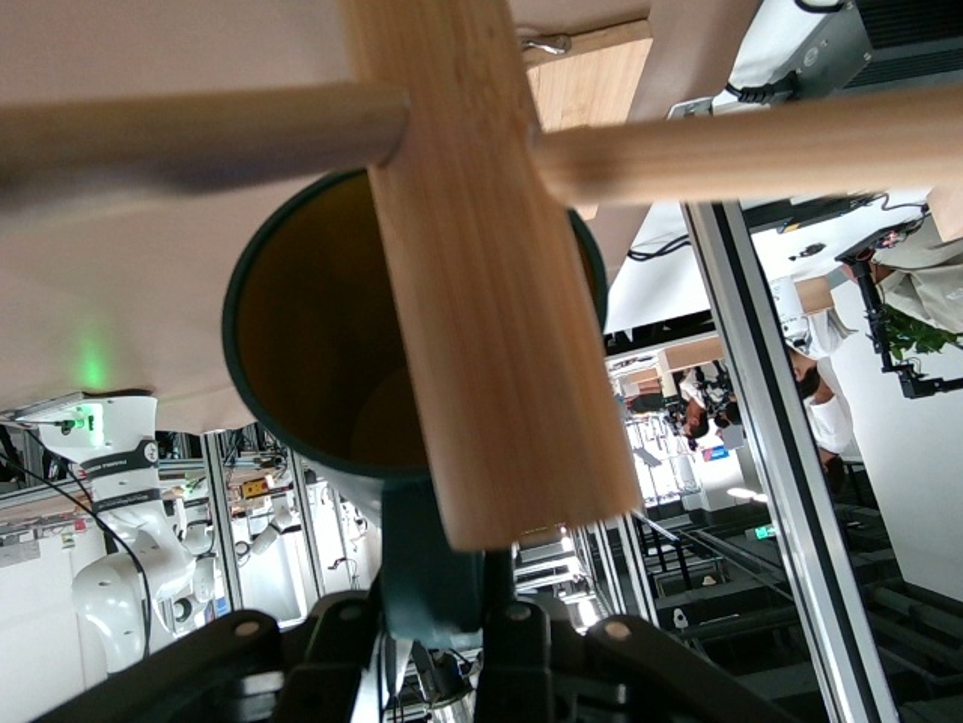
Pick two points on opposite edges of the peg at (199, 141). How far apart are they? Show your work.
Actual size ≈ 1.0 cm
Edge pixels: (194, 95), (206, 193)
Size in the image = √((206 − 194)² + (193 − 95)²) = 99 px
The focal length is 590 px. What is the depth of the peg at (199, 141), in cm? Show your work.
Depth = focal length × actual size ÷ size in the image = 590 × 1.0 ÷ 99 = 6.0 cm
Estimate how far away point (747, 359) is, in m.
0.516
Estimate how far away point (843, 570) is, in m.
0.483
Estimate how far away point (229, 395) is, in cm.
133.3
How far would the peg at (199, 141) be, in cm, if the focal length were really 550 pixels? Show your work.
Depth = focal length × actual size ÷ size in the image = 550 × 1.0 ÷ 99 = 5.6 cm
